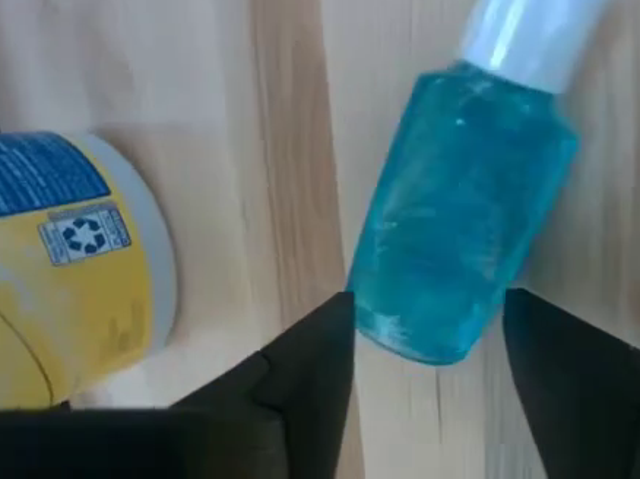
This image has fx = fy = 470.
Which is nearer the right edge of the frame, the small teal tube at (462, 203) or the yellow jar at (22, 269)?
The small teal tube
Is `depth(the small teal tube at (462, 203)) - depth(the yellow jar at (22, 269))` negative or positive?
Negative
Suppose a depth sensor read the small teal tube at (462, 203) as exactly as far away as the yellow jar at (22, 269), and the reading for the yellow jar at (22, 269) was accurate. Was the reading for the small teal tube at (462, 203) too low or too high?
Too high
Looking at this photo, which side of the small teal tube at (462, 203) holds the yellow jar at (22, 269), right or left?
Left
